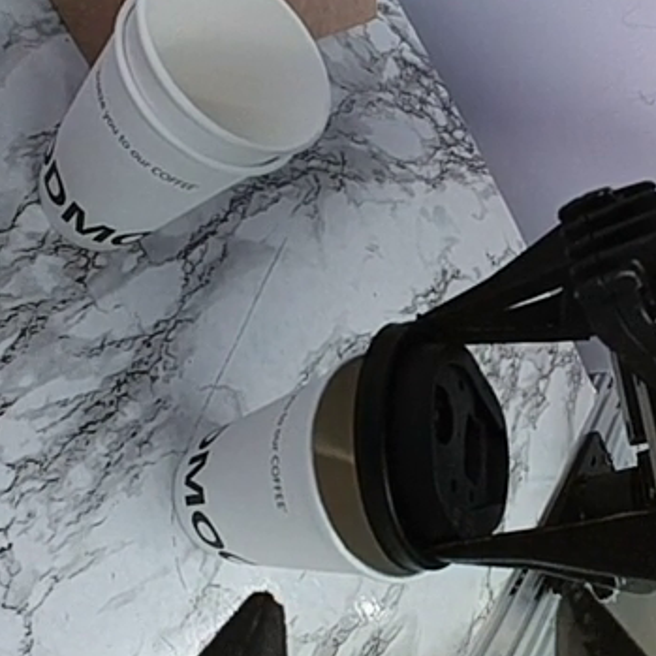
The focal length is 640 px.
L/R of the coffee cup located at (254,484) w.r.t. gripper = left
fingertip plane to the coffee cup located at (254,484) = 10.6 centimetres
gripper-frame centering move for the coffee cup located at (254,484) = left 5.9 centimetres and down 6.7 centimetres
